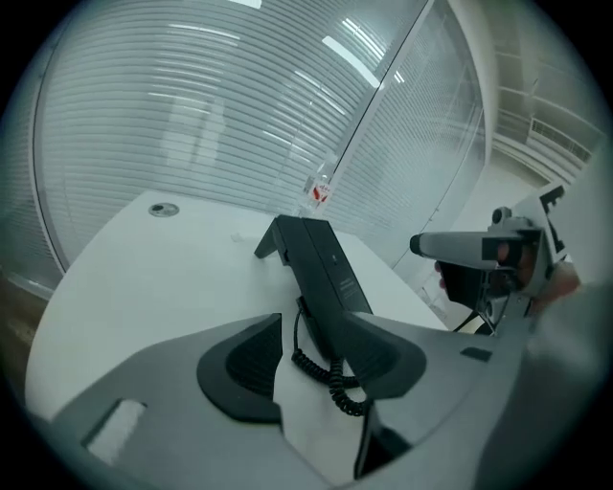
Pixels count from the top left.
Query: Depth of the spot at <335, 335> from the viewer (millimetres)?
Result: 160 millimetres.
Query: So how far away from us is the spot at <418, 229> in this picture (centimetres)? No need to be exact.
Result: 101 centimetres.
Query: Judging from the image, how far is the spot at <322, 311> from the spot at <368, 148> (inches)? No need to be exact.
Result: 22 inches.
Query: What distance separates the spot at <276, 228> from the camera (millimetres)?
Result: 190 millimetres.
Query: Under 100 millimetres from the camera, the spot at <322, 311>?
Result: Nope.
